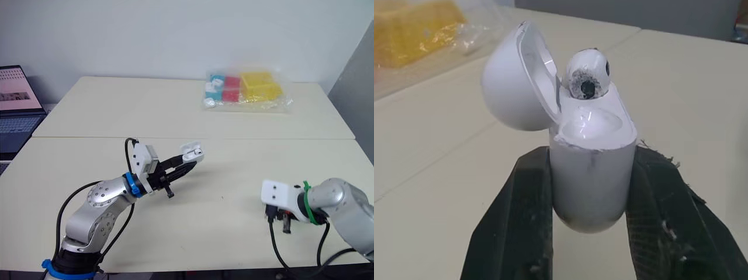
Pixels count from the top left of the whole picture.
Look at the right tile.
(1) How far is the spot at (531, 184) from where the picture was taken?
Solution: approx. 0.073 metres
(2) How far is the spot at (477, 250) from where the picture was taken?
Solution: approx. 0.063 metres
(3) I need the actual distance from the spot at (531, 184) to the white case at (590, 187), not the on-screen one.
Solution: approx. 0.013 metres
